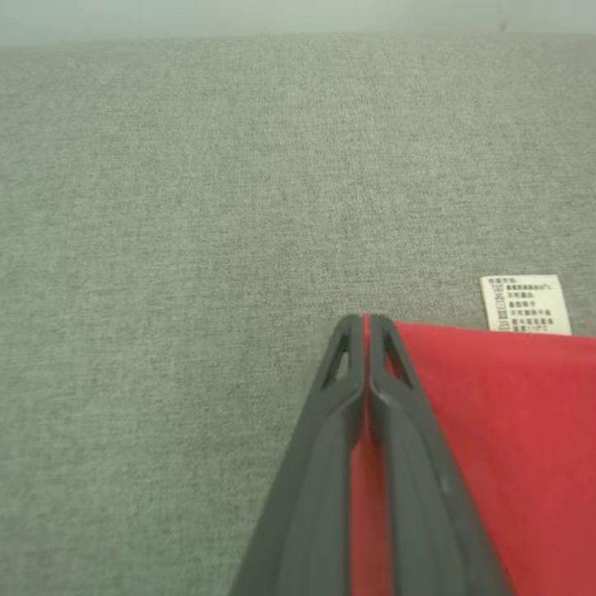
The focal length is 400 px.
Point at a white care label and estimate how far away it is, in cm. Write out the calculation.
Position in the image: (524, 304)
Endpoints: (483, 305), (565, 305)
Span in pixels = 565 - 483 = 82 px
Physical span ≈ 2.7 cm
Depth = focal length · physical span / span in pixels = 400 · 2.7 / 82 = 13.2 cm
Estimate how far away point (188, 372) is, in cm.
11.0
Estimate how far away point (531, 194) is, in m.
0.15
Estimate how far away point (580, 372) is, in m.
0.11
